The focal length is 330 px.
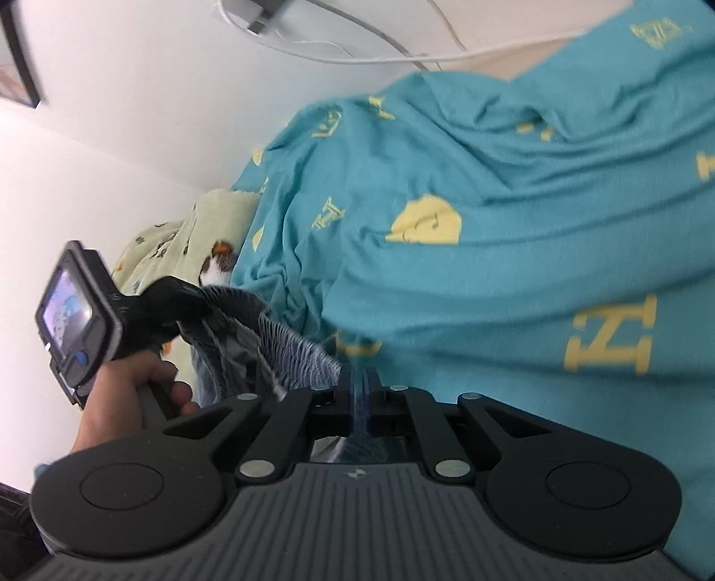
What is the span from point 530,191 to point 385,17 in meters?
0.30

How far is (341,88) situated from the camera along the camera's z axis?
44.7 centimetres

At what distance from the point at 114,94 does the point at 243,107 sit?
36.6 centimetres

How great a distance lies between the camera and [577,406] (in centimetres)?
12.1

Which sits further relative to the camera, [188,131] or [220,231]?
[188,131]

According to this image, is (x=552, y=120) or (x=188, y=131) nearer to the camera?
(x=552, y=120)

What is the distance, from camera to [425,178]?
0.24m

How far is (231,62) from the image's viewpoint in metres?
0.42

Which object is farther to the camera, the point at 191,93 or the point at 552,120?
the point at 191,93

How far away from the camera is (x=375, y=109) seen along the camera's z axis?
32.6cm

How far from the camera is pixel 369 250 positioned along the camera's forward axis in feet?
0.89

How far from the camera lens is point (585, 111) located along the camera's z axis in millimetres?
142

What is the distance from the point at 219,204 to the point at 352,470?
0.56 meters

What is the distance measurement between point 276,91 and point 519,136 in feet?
1.53

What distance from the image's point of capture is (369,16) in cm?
29.3

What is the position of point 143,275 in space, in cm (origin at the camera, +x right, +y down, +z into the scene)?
(-55.6, -4.6, 73.2)

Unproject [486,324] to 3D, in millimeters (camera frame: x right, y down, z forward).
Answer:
(67, 16, 166)

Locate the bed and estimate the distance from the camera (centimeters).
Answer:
(492, 268), 18.0 centimeters
